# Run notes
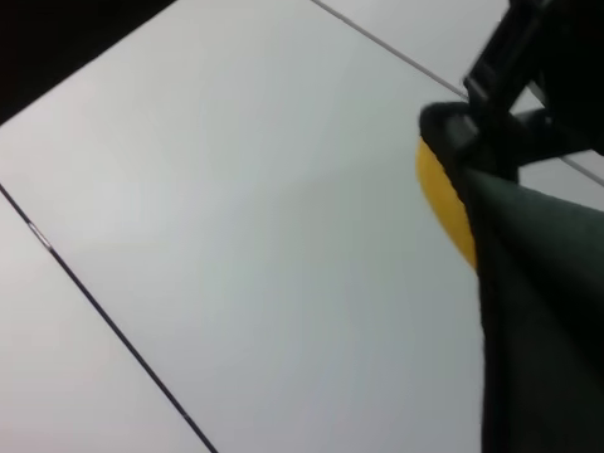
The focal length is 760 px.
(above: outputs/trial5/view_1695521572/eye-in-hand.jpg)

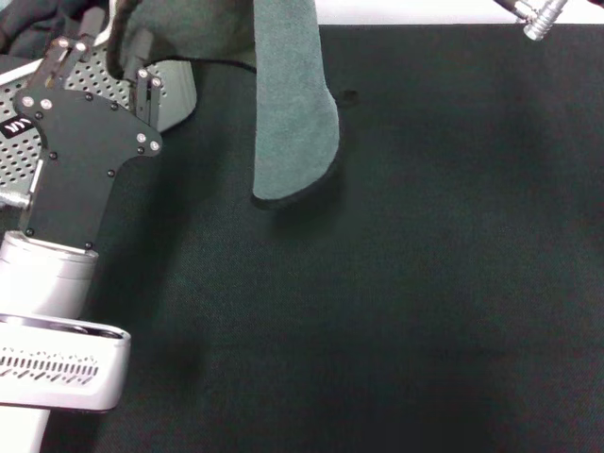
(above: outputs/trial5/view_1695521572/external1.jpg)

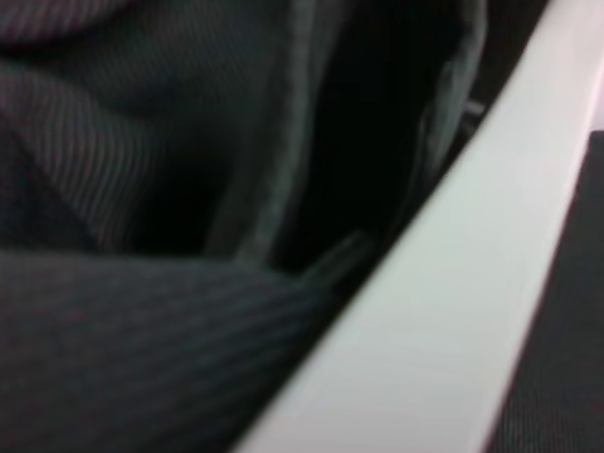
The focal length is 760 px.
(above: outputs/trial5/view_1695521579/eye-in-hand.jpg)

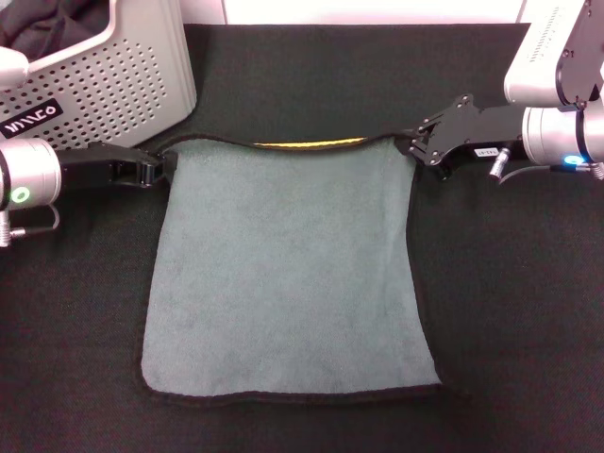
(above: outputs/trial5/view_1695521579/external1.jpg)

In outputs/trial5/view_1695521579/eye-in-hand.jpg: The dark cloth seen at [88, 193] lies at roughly 3.9 inches from the camera.
